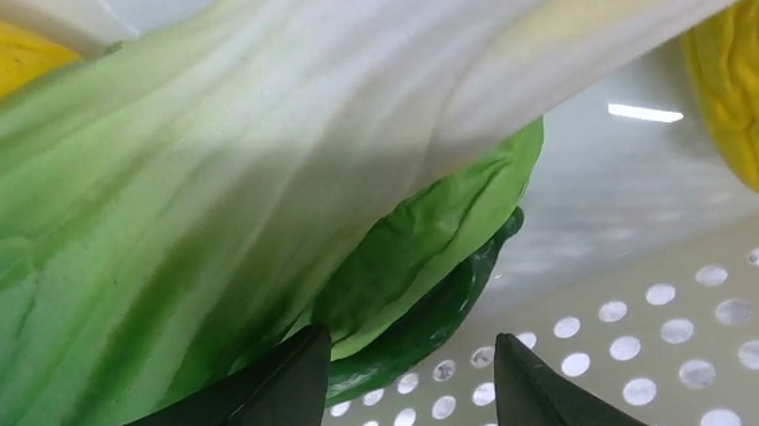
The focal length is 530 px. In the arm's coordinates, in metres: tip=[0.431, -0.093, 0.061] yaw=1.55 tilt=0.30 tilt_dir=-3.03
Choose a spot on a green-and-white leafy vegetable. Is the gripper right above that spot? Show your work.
Green-and-white leafy vegetable: at (191, 179)
Spot straight below the gripper: (410, 318)
Error right in the image: about -0.043 m
Error up in the image: about 0.054 m
Image right, in the arm's axes = (cos(yaw), sin(yaw)) = (cos(1.55), sin(1.55)) = (0.021, 1.000)
Image up, in the arm's axes = (-sin(yaw), cos(yaw)) = (-1.000, 0.021)
Move = error right * image right + error up * image up = -0.043 * (0.021, 1.000) + 0.054 * (-1.000, 0.021) = (-0.055, -0.042) m
Goal = tip + move = (0.431, -0.093) + (-0.055, -0.042) = (0.376, -0.135) m
Distance to move = sqrt((-0.055)^2 + (-0.042)^2) = 0.069 m
Lined up (within 0.02 m)? 0.069 >= 0.02, so no
